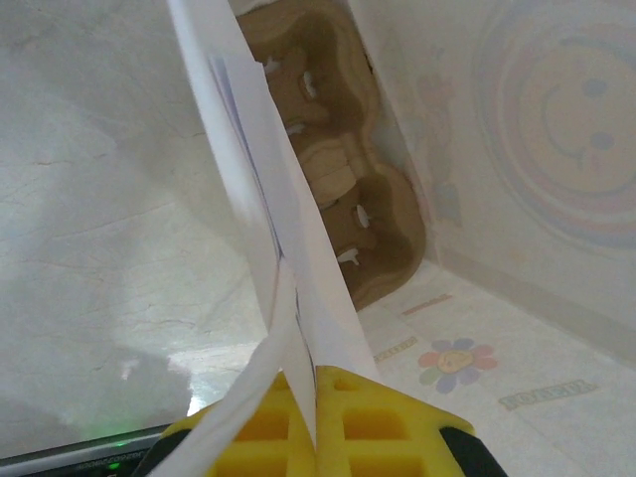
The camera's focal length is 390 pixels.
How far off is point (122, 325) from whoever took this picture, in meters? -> Looks like 0.298 m.
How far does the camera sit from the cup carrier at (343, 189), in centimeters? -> 29.4 cm.
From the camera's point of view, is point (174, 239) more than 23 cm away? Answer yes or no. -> yes
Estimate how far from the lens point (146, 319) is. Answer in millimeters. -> 302 mm or so.
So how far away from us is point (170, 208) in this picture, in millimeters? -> 302 mm, roughly.
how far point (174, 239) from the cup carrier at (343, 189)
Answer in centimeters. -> Looks like 13.7 cm.
